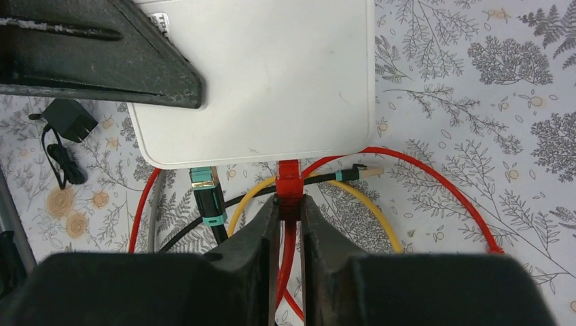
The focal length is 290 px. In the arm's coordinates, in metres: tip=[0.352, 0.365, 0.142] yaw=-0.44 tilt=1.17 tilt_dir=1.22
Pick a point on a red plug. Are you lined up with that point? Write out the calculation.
Red plug: at (289, 178)
Going straight down, the gripper lands at: (289, 202)
Offset right in the picture ~ 0.004 m
Offset up in the picture ~ 0.008 m
Picture right, in the arm's axes = (cos(yaw), sin(yaw)) = (cos(-0.44), sin(-0.44)) = (0.905, -0.426)
Picture up, in the arm's axes = (-sin(yaw), cos(yaw)) = (0.426, 0.905)
Move = offset right * picture right + offset up * picture up = 0.004 * (0.905, -0.426) + 0.008 * (0.426, 0.905) = (0.007, 0.006) m
Target = tip + move = (0.352, 0.365) + (0.007, 0.006) = (0.359, 0.371) m
Length of the move = sqrt(0.007**2 + 0.006**2) = 0.009 m
Lined up (within 0.02 m)? 0.009 < 0.02, so yes
